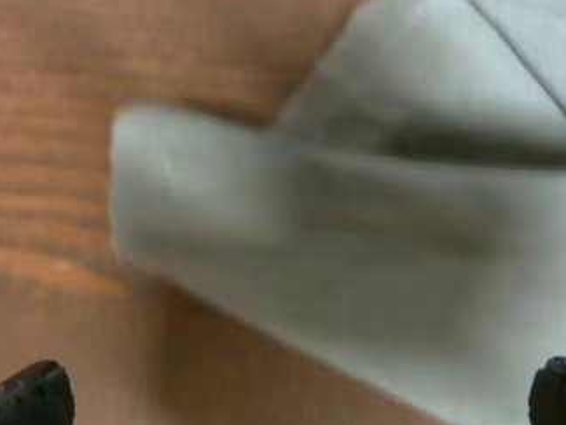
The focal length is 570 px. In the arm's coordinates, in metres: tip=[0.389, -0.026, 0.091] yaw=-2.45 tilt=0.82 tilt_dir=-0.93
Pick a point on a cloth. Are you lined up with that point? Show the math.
Cloth: at (542, 182)
Where the gripper would land if it went straight down: (286, 399)
Error right in the image ≈ 0.097 m
Error up in the image ≈ 0.078 m
Image right, in the arm's axes = (cos(yaw), sin(yaw)) = (cos(-2.45), sin(-2.45)) = (-0.770, -0.638)
Image up, in the arm's axes = (-sin(yaw), cos(yaw)) = (0.638, -0.770)
Move = error right · image right + error up · image up = 0.097 · (-0.770, -0.638) + 0.078 · (0.638, -0.770) = (-0.025, -0.122) m
Goal = tip + move = (0.389, -0.026) + (-0.025, -0.122) = (0.364, -0.148) m
Distance to move = √((-0.025)² + (-0.122)²) = 0.125 m
Lined up (within 0.02 m)? 0.125 ≥ 0.02, so no
